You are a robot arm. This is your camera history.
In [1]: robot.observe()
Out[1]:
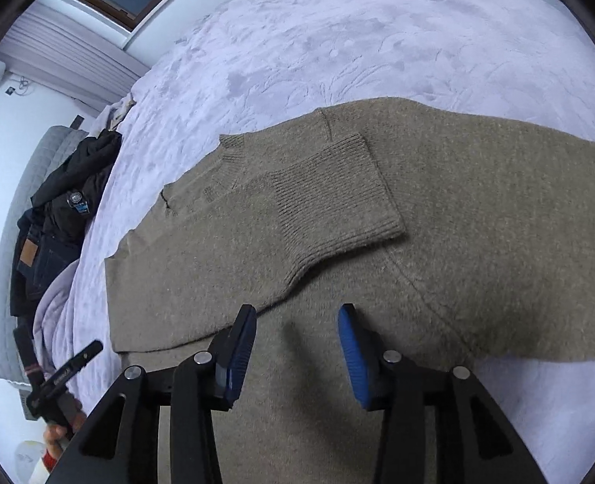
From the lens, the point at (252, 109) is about 224 mm away.
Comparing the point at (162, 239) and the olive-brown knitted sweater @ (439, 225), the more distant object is the point at (162, 239).
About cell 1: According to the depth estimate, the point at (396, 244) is 121 mm from the camera.
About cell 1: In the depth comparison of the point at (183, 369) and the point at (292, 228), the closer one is the point at (183, 369).
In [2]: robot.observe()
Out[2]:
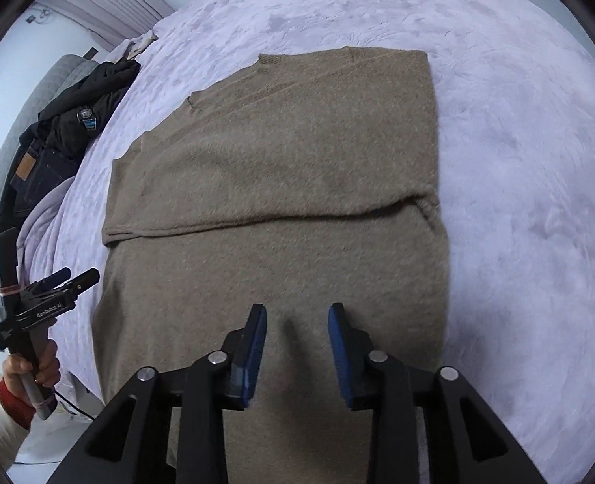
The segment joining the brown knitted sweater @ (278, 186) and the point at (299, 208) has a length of 25 mm.
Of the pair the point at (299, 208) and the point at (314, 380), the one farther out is the point at (299, 208).
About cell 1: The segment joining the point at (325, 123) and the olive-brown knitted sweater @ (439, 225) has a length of 112 mm.
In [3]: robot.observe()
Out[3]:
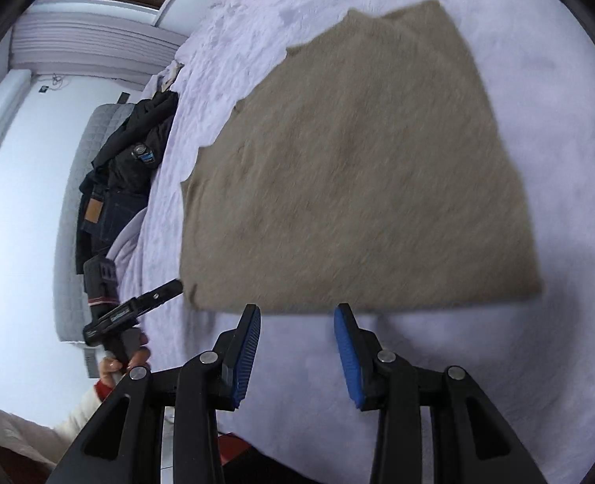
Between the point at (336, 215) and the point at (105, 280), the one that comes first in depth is the point at (336, 215).
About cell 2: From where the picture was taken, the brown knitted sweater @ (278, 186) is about 166 mm away.
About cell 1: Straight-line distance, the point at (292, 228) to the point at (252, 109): 150 mm.
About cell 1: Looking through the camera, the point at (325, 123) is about 168 mm away.
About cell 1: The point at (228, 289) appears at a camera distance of 175 mm.
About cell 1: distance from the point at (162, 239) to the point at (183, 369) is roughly 227 mm
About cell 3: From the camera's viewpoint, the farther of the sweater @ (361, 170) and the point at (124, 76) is the point at (124, 76).
